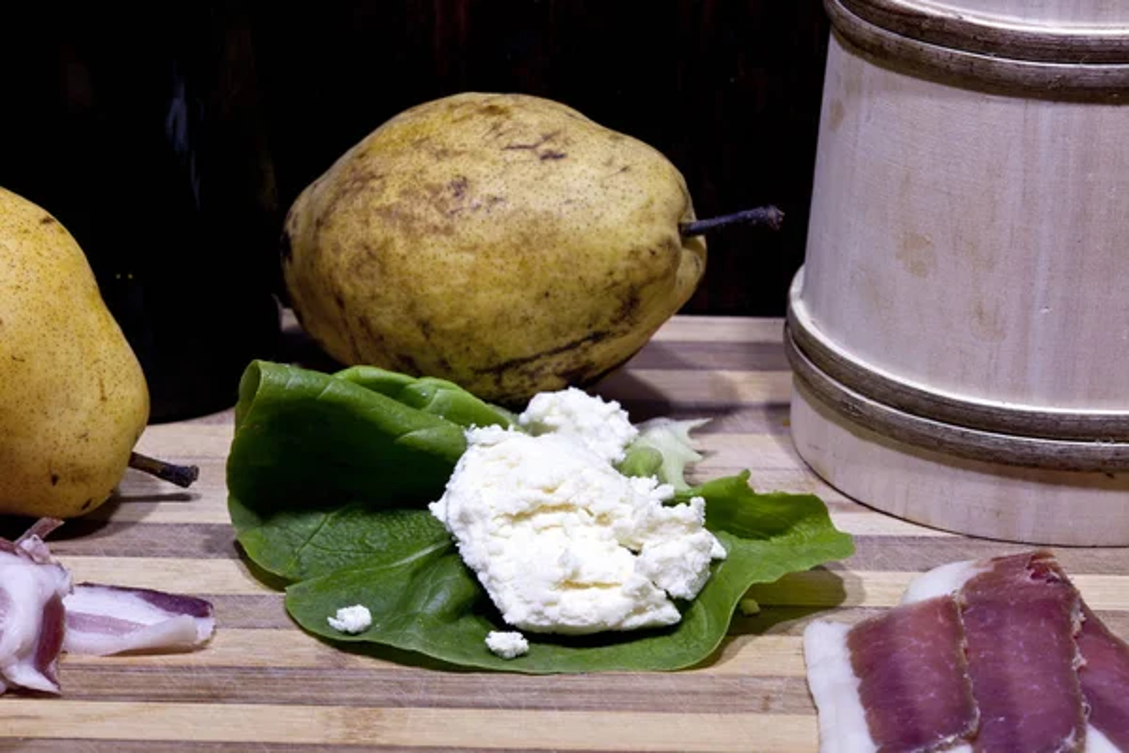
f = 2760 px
As the crow flies, the prosciutto slice near 132,620 to the partially visible pear near 493,247 is 113 millimetres.
The distance from the camera to the partially visible pear near 493,247 comes out to 581 millimetres.
Taking depth into account, the white crumbled cheese near 571,535 and the green leaf near 409,565 are 36 millimetres apart.
Between point 938,204 and point 779,475, the distance is 82 millimetres.
Point 1081,240 has a depth from the camera of 544 millimetres.
The prosciutto slice near 132,620 sits 531 millimetres from the camera.
The green leaf near 409,565 has a depth from the camera of 545 millimetres.
The white crumbled cheese near 571,535 appears at a camera distance of 530 millimetres.
